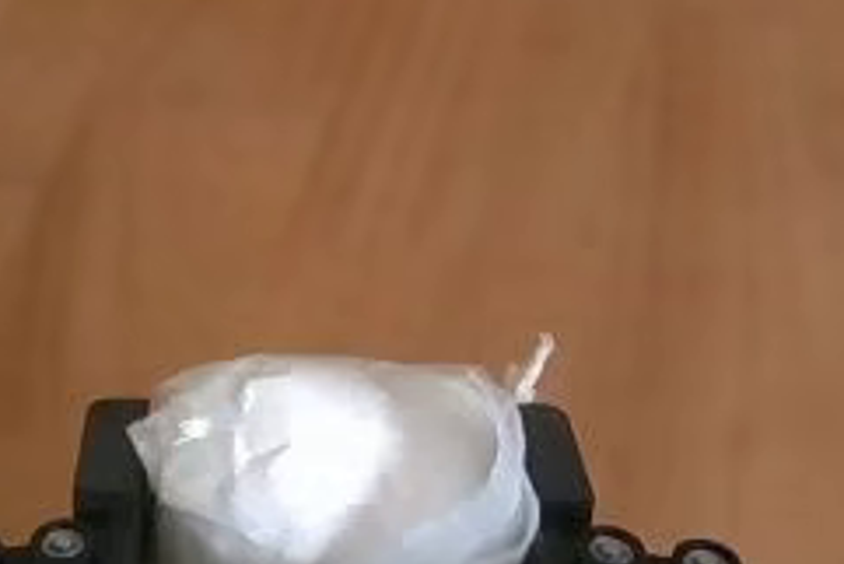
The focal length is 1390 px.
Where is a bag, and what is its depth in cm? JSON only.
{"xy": [323, 537], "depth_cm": 13.8}
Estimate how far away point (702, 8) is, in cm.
35.8
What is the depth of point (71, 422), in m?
0.328
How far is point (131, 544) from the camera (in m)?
0.144
